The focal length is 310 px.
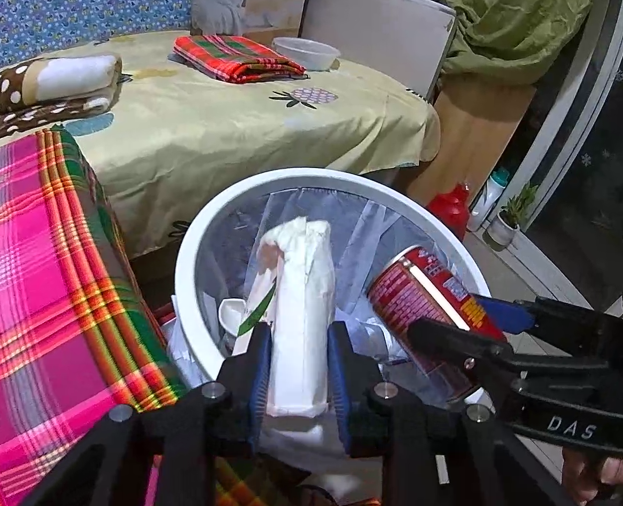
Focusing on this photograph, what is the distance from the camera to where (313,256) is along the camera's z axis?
0.401 feet

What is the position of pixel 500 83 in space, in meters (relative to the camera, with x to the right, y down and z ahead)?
(0.578, -0.509, 0.705)

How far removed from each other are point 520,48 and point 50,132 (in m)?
1.089

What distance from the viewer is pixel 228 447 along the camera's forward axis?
0.065m

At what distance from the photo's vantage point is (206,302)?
0.197 meters

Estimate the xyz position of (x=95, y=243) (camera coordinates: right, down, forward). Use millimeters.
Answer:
(-149, -7, 177)

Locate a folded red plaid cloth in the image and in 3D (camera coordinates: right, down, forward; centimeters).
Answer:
(237, 56), at (-18.7, -50.7, 66.6)

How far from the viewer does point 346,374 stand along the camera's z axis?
86 millimetres

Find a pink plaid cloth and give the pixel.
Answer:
(26, 268)

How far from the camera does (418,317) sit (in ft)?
0.490

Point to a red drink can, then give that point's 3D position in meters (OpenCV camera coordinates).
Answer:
(422, 302), at (0.057, 0.025, 0.150)

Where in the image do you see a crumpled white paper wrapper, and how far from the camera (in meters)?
(299,307), 0.113 meters

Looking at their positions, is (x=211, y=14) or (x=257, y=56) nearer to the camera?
(x=257, y=56)

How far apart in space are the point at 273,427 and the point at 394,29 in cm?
111.7

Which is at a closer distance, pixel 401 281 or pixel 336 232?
pixel 401 281

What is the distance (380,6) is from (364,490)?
138.3cm

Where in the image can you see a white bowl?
(307, 52)

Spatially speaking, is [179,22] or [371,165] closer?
[371,165]

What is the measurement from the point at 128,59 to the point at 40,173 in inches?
29.70

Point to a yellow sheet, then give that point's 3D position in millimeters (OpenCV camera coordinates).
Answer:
[251, 121], at (-105, -233, 508)

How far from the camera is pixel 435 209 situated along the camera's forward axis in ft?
3.034

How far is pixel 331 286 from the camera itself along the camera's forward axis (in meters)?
0.125

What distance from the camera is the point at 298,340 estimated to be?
107 millimetres
